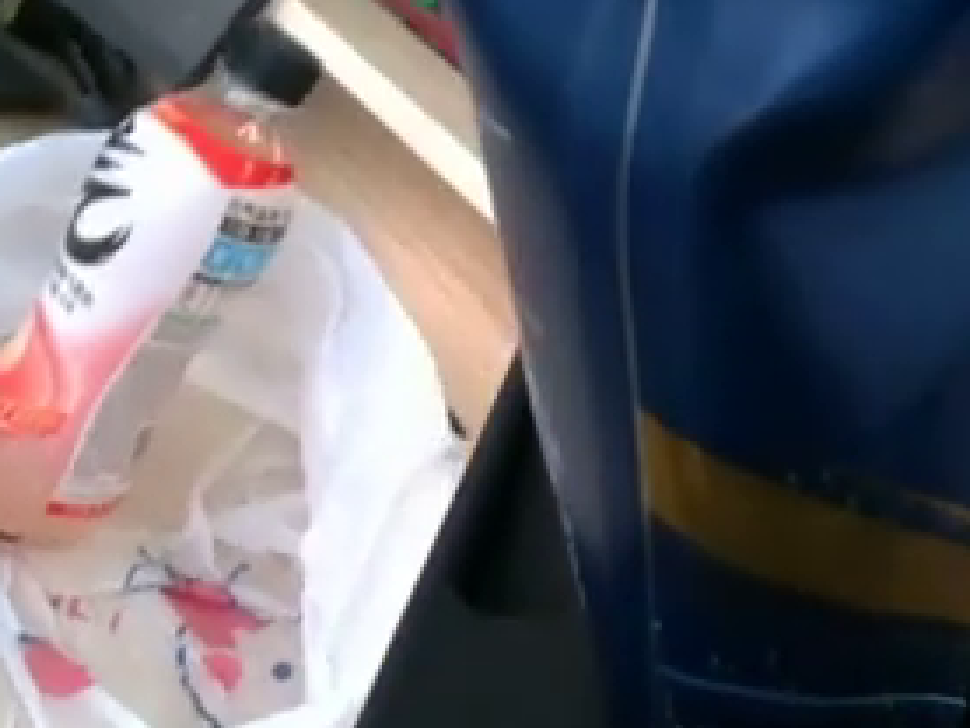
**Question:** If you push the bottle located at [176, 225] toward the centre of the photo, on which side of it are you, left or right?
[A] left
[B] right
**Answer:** A

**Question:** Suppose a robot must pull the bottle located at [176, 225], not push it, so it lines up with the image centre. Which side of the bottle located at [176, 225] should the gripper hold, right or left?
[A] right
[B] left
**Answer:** A

